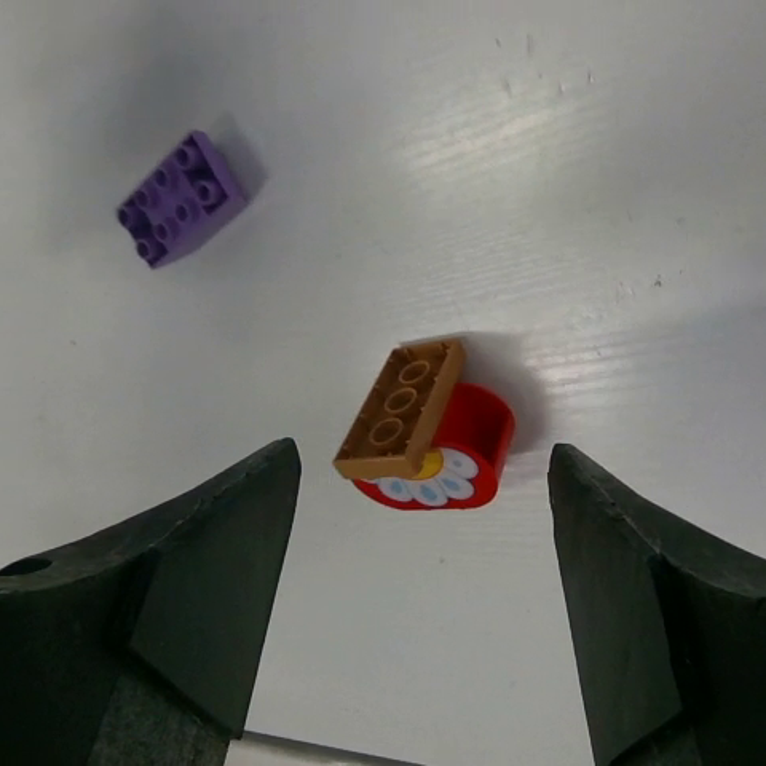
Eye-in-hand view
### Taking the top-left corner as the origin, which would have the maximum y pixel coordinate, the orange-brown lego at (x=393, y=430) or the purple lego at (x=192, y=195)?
the orange-brown lego

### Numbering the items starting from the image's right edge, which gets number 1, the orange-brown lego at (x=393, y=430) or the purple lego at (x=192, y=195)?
the orange-brown lego

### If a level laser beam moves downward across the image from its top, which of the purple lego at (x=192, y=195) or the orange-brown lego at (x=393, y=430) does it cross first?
the purple lego

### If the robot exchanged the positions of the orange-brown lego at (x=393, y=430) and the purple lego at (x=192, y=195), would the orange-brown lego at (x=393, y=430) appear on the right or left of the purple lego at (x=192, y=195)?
left

